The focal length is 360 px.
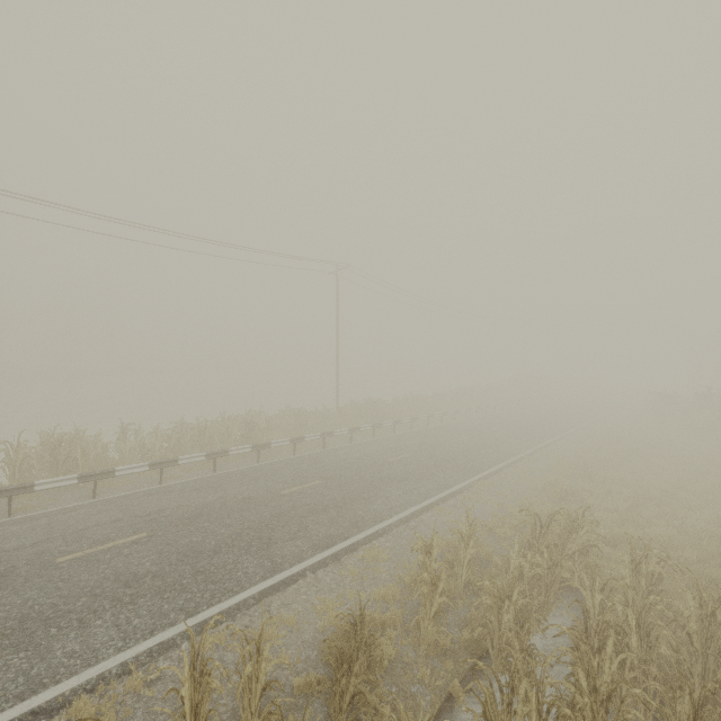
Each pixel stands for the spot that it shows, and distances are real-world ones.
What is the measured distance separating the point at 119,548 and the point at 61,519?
2.87 m

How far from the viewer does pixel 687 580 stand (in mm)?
8422

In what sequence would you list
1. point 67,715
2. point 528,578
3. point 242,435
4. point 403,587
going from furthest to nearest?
point 242,435
point 403,587
point 528,578
point 67,715

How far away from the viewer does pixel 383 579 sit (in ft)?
26.7

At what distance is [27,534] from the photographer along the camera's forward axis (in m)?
8.98

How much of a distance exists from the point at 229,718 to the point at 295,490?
7547 millimetres

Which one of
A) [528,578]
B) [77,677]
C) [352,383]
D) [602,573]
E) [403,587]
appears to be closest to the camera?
[77,677]

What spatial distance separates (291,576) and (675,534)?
11238 mm

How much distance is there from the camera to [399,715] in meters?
5.14

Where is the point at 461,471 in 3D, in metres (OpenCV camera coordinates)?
(4.37, 4.81, 15.62)

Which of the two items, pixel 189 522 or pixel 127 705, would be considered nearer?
pixel 127 705

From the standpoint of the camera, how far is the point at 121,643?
5879mm

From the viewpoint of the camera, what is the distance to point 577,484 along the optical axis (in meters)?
15.1

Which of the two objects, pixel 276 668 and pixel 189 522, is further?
pixel 189 522

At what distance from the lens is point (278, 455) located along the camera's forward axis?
1764cm

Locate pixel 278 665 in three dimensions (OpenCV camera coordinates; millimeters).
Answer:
(-1311, 4890, 5785)

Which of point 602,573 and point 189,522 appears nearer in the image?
point 602,573

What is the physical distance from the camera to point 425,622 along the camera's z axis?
612 cm

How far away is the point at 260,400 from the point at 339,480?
3087cm
